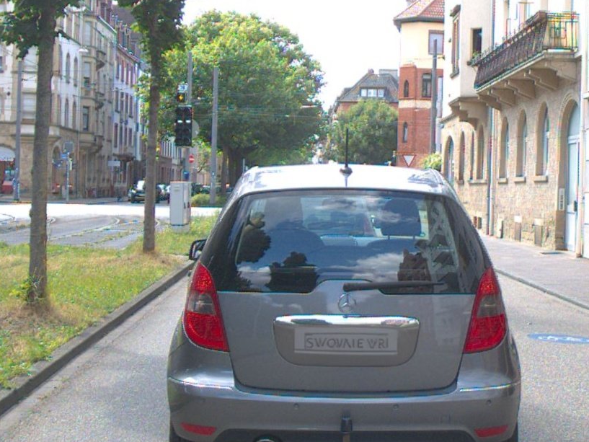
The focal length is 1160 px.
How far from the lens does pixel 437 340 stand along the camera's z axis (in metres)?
5.47

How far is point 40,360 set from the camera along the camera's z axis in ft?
31.3

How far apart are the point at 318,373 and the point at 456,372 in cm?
65

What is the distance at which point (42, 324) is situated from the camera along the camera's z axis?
37.6 feet

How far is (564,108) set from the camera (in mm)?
28689

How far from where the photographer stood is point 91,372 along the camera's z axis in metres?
9.49

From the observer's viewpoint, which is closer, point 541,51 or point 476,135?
point 541,51

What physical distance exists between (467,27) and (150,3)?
22060 millimetres

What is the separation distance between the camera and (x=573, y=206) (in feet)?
94.6

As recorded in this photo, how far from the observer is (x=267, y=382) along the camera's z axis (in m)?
5.45

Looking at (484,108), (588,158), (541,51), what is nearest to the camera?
(588,158)

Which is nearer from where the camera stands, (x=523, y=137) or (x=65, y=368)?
(x=65, y=368)

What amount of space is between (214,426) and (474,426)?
3.96ft

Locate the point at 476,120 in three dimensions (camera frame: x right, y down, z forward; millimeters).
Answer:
(6809, -3606, 43199)

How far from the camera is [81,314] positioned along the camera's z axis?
476 inches

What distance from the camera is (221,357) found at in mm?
5495

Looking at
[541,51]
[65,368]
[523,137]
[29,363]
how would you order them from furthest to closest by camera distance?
1. [523,137]
2. [541,51]
3. [65,368]
4. [29,363]

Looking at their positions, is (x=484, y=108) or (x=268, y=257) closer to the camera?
(x=268, y=257)

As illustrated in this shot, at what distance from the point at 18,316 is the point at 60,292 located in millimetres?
3000

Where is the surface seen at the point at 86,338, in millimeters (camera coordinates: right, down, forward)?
(-1922, 1033, 10920)

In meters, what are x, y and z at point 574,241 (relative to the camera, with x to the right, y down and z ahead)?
(6.90, 0.48, 28.48)

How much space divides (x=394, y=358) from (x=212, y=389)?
0.86 metres

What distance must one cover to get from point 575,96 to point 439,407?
76.1 ft
